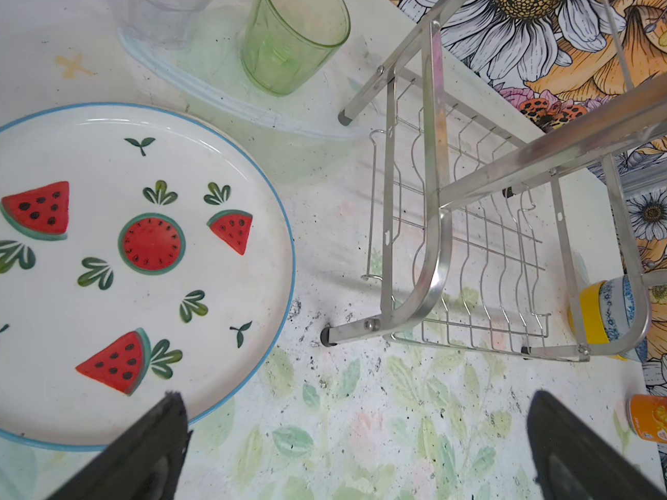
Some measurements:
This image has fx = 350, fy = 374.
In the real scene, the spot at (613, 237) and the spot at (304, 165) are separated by 30 inches, point to point.
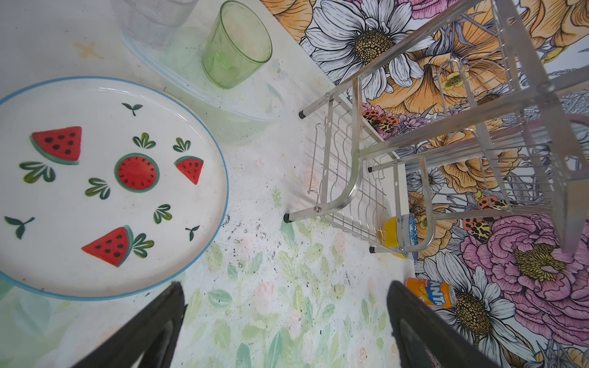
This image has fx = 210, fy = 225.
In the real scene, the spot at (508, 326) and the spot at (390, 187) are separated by 18 inches, point to point.
